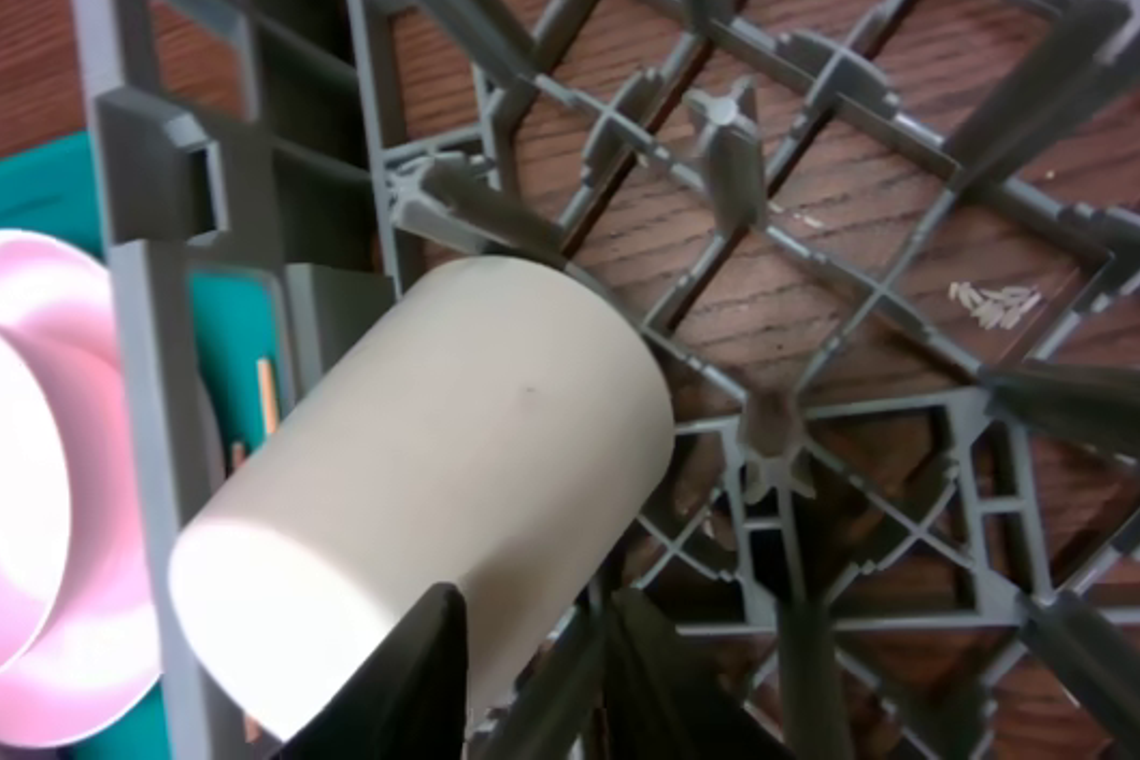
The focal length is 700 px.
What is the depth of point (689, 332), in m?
0.19
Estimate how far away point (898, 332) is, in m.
0.17
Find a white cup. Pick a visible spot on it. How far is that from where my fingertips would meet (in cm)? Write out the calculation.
Where the fingertips would meet: pixel (530, 625), depth: about 9.5 cm
White cup: pixel (459, 468), depth: about 11.4 cm
Forward = object depth - fingertip depth = 11.4 - 9.5 = 1.9 cm
Right of the fingertips: about -1.2 cm
Down from the fingertips: about -1.9 cm
Total distance = sqrt(forward^2 + right^2 + down^2) = sqrt(1.9^2 + (-1.2)^2 + (-1.9)^2) = 2.9 cm
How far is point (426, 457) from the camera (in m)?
0.11
